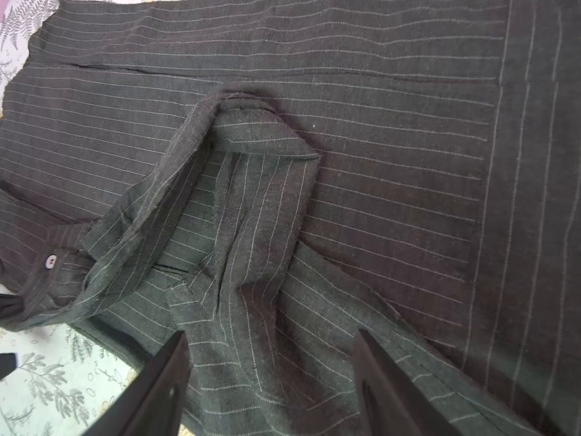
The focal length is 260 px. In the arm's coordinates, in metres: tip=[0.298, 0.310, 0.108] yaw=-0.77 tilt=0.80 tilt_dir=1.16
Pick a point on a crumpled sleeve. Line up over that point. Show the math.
Crumpled sleeve: pixel (225, 196)
Where the gripper would land: (312, 313)
Error right in the image: about -0.066 m
Error up in the image: about 0.081 m
Image right, in the arm's axes = (cos(yaw), sin(yaw)) = (cos(-0.77), sin(-0.77)) = (0.718, -0.696)
Image up, in the arm's axes = (-sin(yaw), cos(yaw)) = (0.696, 0.718)
Move = error right * image right + error up * image up = -0.066 * (0.718, -0.696) + 0.081 * (0.696, 0.718) = (0.009, 0.104) m
New position = tip + move = (0.298, 0.310) + (0.009, 0.104) = (0.307, 0.414) m
Distance to move = sqrt(0.009^2 + 0.104^2) = 0.104 m
Already lined up (within 0.02 m)? 0.104 >= 0.02, so no
